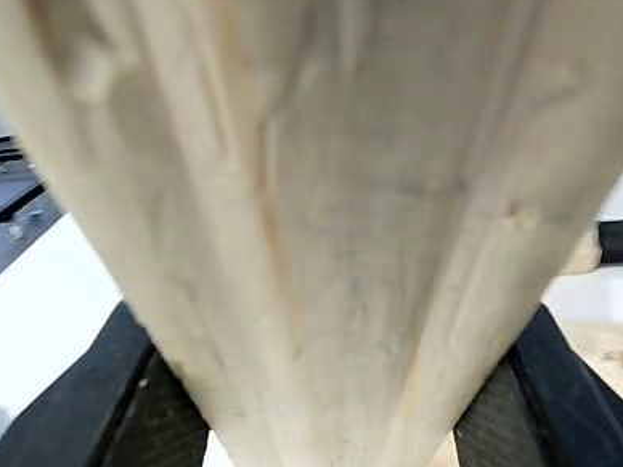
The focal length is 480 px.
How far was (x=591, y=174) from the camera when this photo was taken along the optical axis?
1.62 inches

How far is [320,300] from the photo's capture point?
0.054m

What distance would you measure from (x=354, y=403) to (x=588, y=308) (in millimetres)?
272

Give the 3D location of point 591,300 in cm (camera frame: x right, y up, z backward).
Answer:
(17.3, -4.2, -29.0)

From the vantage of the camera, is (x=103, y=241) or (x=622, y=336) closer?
(x=103, y=241)

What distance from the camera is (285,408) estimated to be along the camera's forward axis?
0.071 metres

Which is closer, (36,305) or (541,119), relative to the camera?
(541,119)

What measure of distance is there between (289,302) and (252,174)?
18 millimetres

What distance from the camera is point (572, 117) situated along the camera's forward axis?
37 millimetres

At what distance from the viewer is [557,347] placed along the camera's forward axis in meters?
0.063

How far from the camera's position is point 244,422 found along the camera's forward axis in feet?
0.251

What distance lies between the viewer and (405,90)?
0.036 m

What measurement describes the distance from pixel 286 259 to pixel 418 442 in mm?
49

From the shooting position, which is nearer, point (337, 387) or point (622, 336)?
point (337, 387)

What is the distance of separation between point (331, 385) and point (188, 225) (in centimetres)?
3.2

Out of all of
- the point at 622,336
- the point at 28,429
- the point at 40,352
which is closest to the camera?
the point at 28,429

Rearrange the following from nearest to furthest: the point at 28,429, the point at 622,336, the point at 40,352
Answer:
the point at 28,429
the point at 622,336
the point at 40,352

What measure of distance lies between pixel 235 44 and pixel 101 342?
0.049m

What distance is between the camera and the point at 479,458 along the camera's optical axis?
70mm

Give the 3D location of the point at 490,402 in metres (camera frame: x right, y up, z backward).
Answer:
(0.025, -0.024, -0.067)

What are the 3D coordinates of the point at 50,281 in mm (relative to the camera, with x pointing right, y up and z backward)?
(-245, -46, -480)

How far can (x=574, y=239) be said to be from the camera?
0.047 meters
